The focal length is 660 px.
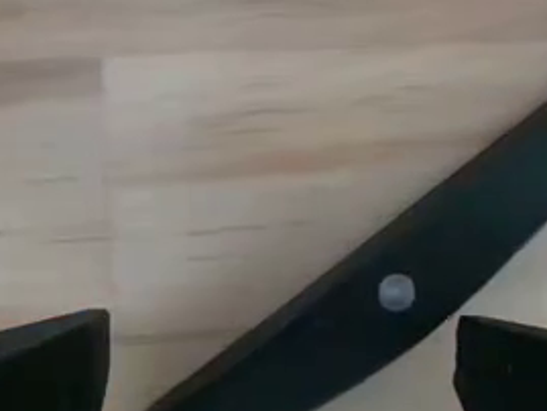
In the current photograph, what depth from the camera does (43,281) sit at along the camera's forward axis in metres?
0.117

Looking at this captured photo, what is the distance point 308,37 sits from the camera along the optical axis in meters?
0.117

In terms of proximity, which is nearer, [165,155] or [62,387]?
[62,387]

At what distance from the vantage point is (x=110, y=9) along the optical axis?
11.5 cm

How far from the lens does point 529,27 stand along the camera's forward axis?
119mm

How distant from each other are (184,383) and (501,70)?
7.8 centimetres

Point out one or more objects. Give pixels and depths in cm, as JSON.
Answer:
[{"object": "black-handled knife", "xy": [464, 257], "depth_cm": 11.1}]

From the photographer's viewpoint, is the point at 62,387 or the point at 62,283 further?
the point at 62,283

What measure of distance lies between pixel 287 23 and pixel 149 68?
0.083 ft

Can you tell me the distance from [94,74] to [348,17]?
0.046m

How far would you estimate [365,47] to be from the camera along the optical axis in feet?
0.386

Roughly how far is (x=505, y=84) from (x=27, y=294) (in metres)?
0.093

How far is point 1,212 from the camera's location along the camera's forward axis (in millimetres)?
116

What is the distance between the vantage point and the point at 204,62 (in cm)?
11.6

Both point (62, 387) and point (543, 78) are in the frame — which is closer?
point (62, 387)

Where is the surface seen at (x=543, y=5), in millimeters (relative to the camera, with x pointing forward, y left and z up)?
(119, -46, 34)

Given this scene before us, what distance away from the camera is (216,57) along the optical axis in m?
0.116

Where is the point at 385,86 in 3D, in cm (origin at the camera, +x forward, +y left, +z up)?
(11.8, -1.9, 2.1)
